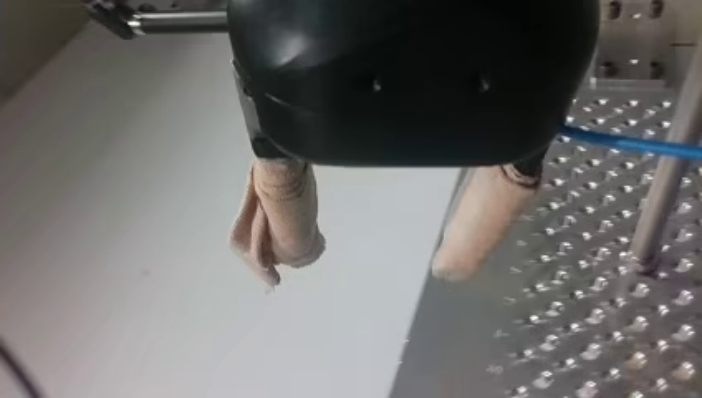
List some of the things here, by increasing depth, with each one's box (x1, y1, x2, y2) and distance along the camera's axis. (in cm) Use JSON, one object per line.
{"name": "metal rod", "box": [631, 36, 702, 264], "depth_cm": 20.3}
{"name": "perforated metal plate", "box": [392, 90, 702, 398], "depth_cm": 27.3}
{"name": "metal bracket", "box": [591, 0, 676, 88], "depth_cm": 37.9}
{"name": "metal rod", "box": [127, 10, 228, 35], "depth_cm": 67.5}

